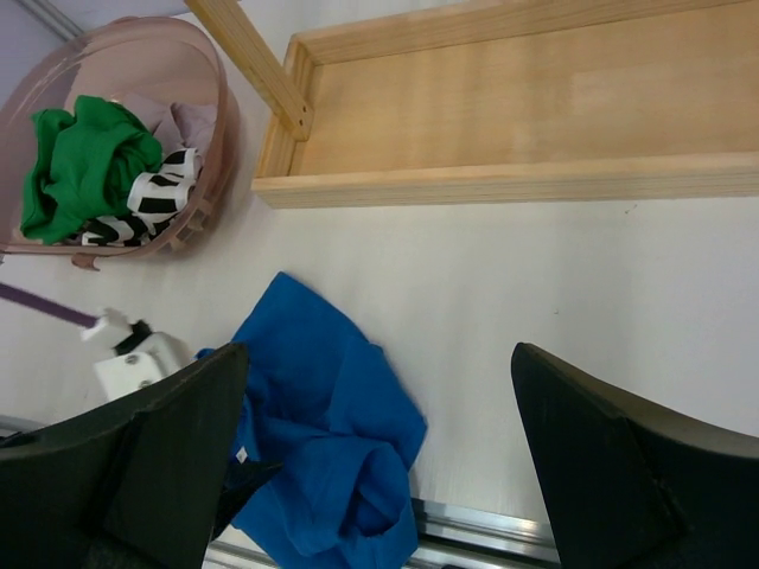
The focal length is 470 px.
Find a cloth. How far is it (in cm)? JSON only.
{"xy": [159, 196], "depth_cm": 50.7}
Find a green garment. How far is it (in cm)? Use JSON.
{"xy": [93, 153], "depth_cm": 52.3}
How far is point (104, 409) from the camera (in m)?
0.088
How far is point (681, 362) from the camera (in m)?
0.398
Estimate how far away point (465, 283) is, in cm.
48.3
